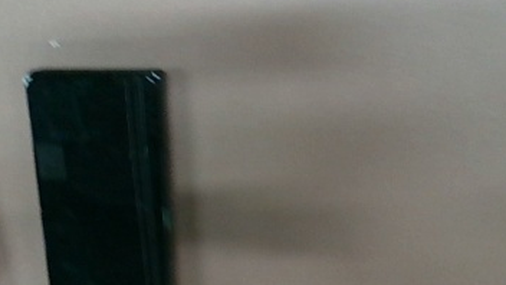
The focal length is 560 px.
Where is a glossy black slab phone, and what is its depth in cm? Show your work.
Position in the image: (105, 202)
Edge pixels: (40, 211), (171, 204)
Apparent size = sqrt((171 - 40)**2 + (211 - 204)**2) = 131 px
Actual size ~ 7.1 cm
Distance from the camera = focal length * actual size / apparent size = 560 * 7.1 / 131 = 30.4 cm
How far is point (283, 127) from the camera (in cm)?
28.0
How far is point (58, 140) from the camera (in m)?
0.282
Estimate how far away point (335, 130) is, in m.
0.276
